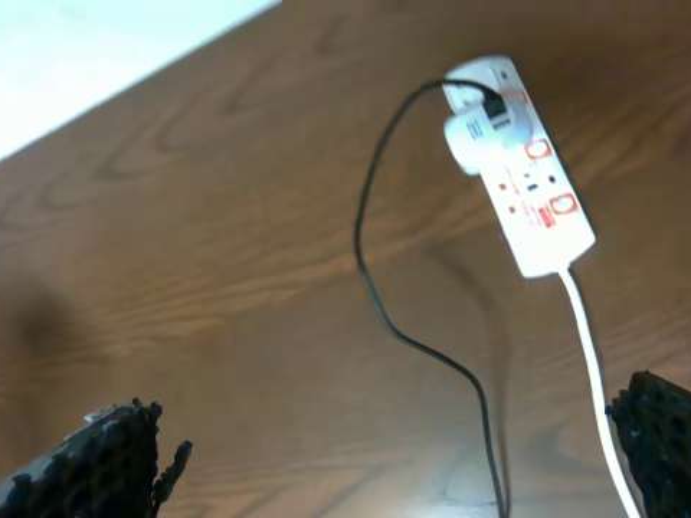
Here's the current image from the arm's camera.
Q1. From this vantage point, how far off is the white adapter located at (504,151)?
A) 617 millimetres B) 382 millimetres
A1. B

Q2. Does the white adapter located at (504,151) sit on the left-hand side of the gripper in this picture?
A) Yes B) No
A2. B

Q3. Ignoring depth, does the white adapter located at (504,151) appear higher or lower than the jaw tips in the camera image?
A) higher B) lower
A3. A

